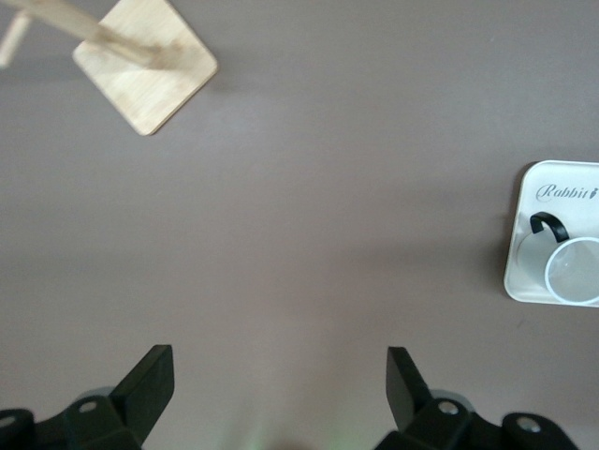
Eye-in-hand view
What's the camera's distance to the cup at pixel [574, 271]? Answer in a sentence.
Answer:
It's roughly 56.1cm from the lens.
How much more remote from the camera is the spot at pixel [152, 330] than the spot at pixel [446, 108]? Tell me briefly.
Answer:
Estimated 10.4cm.
Between the spot at pixel [446, 108] and the cup at pixel [574, 271], what's the distance? Tell me briefly.
Answer:
32.4cm or so.
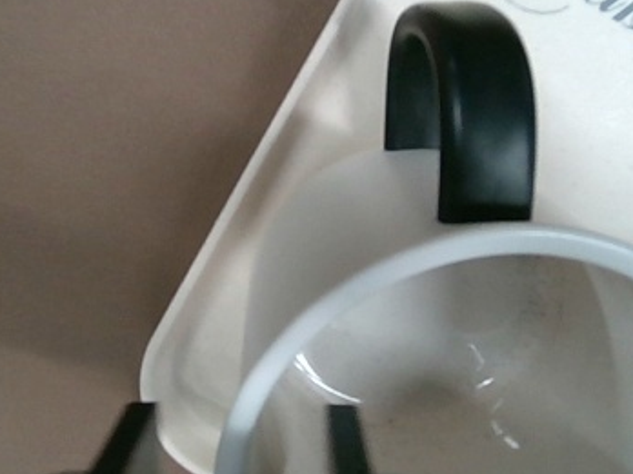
What's the camera's distance to the cup at pixel [497, 249]? Answer in a sentence.
Answer:
It's roughly 11.0cm from the lens.
Between the cup at pixel [497, 249] and the spot at pixel [379, 238], what's the distance? Tell me briefly.
Answer:
2.0cm or so.
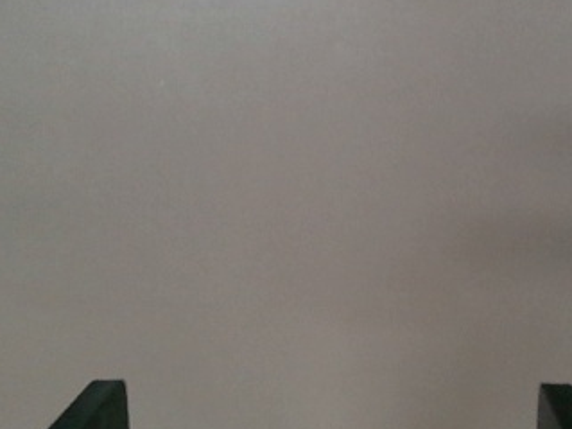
What's the camera's distance to the spot at pixel [203, 289]? Answer in a sentence.
Answer:
It's roughly 69.2cm from the lens.
Between the spot at pixel [18, 146] and the spot at pixel [465, 358], what's the distance? Tell me briefly.
Answer:
46.9cm or so.
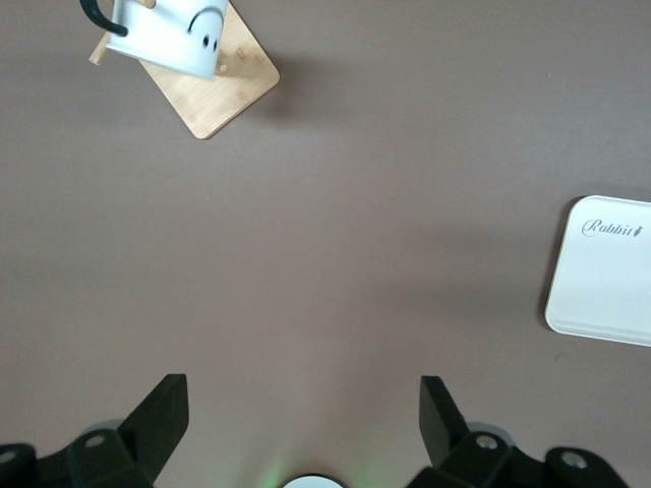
What's the camera's distance to the cup at pixel [168, 31]? Answer in a sentence.
Answer:
It's roughly 31.3cm from the lens.
Between the tray at pixel [610, 268] and the cup at pixel [168, 31], what's the distance? Tell me briefly.
Answer:
67.4cm or so.
